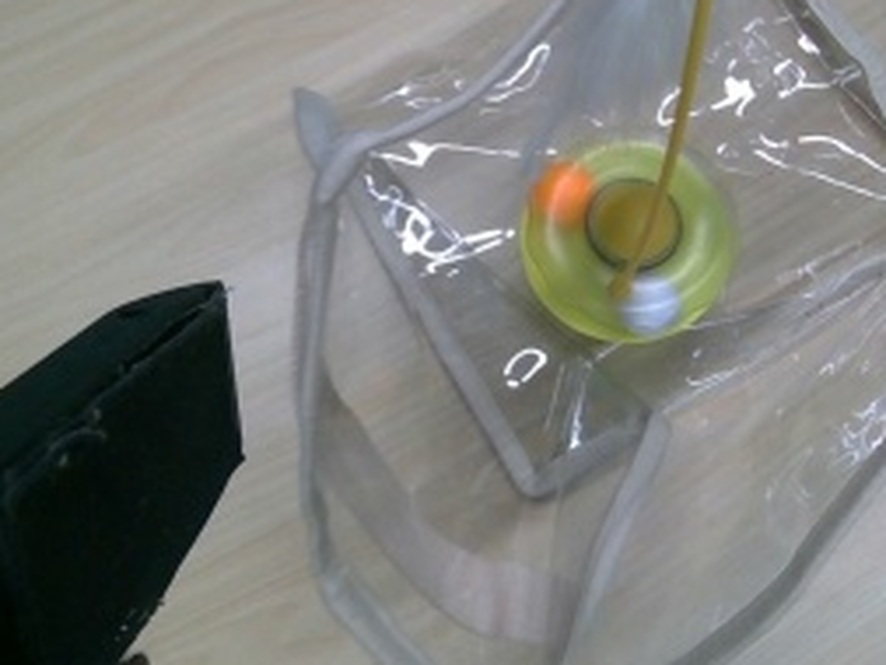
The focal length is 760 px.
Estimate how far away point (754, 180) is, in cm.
36.4
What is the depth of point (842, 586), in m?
0.32
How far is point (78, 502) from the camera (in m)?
0.06
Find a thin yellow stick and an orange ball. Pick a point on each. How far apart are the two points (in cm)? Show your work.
Thin yellow stick: at (663, 187), depth ≈ 29.2 cm
Orange ball: at (565, 190), depth ≈ 29.5 cm
Gap in the image plane ≈ 3.7 cm
Depth gap = 29.5 − 29.2 = 0.3 cm
Total distance = √(gap in the image plane² + depth gap²) = √(3.7² + 0.3²) = 3.7 cm
